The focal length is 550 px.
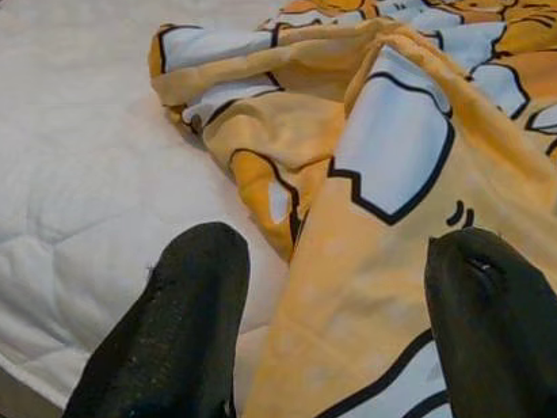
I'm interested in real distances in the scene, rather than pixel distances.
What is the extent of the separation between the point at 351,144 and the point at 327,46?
0.169m

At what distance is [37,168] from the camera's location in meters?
0.543

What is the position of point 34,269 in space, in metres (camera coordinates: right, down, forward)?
(-0.207, 0.051, 0.473)

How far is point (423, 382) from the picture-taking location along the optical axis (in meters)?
0.263

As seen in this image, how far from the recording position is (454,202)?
333 millimetres

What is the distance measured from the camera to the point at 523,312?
0.232ft

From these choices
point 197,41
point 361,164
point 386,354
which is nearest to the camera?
point 386,354

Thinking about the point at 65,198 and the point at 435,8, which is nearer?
the point at 65,198

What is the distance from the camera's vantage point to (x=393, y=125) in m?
0.353

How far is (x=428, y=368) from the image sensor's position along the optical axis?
266 mm

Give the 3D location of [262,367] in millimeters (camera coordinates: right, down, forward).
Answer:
(-9, 87, 303)

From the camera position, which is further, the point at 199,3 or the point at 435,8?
the point at 199,3

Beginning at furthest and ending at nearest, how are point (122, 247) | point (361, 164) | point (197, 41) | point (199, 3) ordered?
point (199, 3)
point (197, 41)
point (122, 247)
point (361, 164)

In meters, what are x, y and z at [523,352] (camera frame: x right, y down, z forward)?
(0.030, 0.017, 0.066)

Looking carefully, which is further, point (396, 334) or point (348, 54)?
point (348, 54)

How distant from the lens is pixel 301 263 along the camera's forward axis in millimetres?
315

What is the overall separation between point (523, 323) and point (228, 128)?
42.0cm

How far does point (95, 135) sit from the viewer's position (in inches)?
22.74

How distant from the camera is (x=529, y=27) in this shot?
2.030ft

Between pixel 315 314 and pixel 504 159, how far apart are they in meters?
0.183

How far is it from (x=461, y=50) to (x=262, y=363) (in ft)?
1.471

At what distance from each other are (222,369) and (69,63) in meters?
0.776

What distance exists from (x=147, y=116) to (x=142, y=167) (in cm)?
10.4
